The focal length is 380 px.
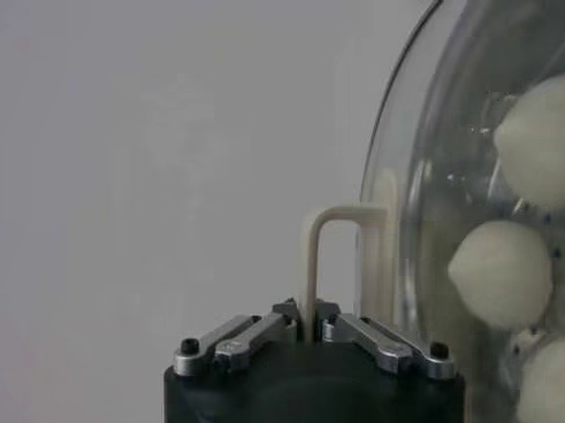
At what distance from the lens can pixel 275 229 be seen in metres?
0.553

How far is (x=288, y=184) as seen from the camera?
0.559 meters

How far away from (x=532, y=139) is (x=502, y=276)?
3.62 inches

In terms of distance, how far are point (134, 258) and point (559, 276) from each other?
1.631ft

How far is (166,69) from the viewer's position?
535mm

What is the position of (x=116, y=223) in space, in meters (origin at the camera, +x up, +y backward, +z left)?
(-0.017, -0.531, 0.231)

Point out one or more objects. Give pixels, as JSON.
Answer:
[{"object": "glass", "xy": [558, 138]}]

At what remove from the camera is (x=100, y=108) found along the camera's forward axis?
0.528 meters

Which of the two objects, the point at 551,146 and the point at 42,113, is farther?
the point at 42,113

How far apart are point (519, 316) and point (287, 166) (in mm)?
376

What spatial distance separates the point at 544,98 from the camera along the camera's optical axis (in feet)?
0.724

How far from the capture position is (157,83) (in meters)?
0.534

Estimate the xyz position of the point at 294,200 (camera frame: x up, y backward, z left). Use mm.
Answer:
(16, -556, -17)

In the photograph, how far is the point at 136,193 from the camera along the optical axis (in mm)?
537

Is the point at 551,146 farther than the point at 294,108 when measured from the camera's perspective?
No

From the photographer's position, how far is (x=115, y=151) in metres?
0.528

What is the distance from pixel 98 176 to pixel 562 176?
521mm
